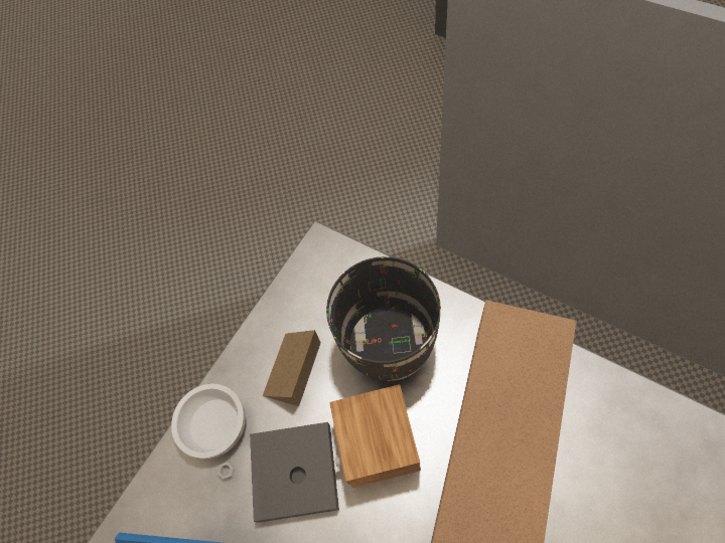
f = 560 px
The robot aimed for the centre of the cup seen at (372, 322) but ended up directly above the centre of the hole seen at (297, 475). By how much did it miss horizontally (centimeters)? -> Roughly 14 cm.
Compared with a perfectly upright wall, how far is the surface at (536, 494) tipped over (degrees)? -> Roughly 90°.
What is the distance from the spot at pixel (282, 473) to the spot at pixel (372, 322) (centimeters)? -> Roughly 16 cm.
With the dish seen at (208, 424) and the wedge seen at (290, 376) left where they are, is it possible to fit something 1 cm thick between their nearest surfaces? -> Yes.
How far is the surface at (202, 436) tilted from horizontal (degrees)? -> Roughly 0°.
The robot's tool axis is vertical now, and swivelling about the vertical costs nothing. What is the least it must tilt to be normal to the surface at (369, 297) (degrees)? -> Roughly 81°.
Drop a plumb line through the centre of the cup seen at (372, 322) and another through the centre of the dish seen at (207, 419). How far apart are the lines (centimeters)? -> Roughly 18 cm.
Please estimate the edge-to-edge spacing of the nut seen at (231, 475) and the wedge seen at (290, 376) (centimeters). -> Roughly 7 cm.
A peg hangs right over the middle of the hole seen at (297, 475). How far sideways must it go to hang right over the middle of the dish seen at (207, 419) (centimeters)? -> Roughly 10 cm.
